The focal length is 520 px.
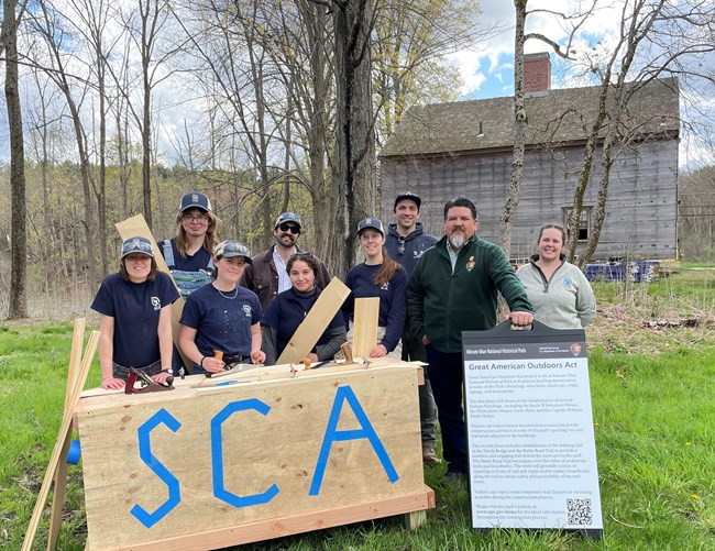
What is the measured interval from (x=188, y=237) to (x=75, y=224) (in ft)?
78.4

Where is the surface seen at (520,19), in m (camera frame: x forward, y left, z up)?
(7.14, -2.24, 3.52)

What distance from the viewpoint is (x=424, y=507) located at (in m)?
3.01

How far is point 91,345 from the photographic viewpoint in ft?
8.82

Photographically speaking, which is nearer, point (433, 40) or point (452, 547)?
point (452, 547)

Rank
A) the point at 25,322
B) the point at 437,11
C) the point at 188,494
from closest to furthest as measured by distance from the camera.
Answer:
the point at 188,494 < the point at 437,11 < the point at 25,322

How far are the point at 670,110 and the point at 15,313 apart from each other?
20859mm

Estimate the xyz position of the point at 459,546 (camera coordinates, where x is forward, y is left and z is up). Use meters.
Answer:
(2.75, -0.54, -1.43)

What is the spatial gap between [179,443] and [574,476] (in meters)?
2.07

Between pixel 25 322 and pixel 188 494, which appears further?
pixel 25 322

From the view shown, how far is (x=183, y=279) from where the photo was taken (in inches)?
152

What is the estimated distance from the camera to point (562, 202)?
1919cm

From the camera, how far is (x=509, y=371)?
292 cm

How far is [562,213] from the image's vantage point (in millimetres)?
19281

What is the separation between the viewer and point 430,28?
646cm

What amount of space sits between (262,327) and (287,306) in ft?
0.81

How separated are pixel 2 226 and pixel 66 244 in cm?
503

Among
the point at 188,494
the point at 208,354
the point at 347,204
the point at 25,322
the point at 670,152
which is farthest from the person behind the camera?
the point at 670,152

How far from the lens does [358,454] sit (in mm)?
2871

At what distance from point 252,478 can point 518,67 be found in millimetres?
6523

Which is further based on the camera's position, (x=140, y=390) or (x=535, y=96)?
(x=535, y=96)

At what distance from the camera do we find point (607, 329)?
8.64 m

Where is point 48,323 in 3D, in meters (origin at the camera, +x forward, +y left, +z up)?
(11.24, 6.67, -1.05)
